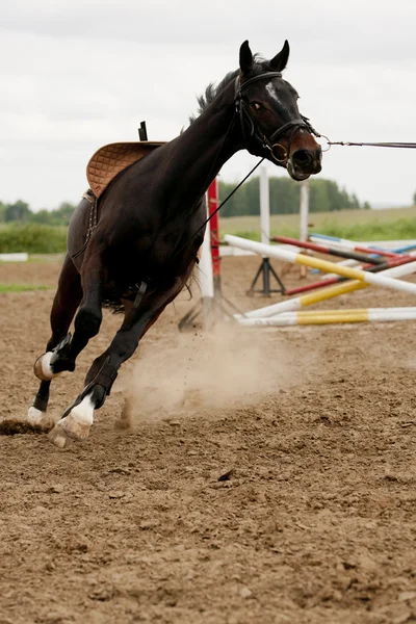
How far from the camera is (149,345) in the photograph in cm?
1797

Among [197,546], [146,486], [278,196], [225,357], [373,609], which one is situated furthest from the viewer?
[278,196]

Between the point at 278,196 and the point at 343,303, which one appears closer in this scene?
the point at 343,303

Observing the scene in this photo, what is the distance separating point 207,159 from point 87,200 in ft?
4.72

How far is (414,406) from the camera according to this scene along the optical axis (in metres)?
10.8

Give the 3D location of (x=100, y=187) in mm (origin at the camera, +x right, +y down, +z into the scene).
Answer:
(-630, -727, 9945)

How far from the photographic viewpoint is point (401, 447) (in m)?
8.95

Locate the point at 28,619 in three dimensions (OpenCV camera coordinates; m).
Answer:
(-0.54, 0.93, 5.14)

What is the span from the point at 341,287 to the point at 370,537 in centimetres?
941

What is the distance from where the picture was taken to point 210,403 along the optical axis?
12156mm

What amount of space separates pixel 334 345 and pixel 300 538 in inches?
429

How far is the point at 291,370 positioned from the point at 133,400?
351 cm

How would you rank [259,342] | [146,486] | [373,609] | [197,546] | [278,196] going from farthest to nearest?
[278,196] > [259,342] > [146,486] > [197,546] > [373,609]

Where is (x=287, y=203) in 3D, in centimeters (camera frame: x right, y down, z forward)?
(327, -447, 6994)

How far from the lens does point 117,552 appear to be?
20.2 feet

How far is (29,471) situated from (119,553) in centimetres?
266

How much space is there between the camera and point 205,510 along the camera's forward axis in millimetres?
7020

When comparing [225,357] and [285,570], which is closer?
[285,570]

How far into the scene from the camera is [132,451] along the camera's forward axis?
943cm

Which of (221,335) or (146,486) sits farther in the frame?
(221,335)

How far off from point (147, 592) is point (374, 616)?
32.7 inches

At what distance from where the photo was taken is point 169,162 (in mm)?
9406

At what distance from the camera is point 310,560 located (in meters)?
5.70
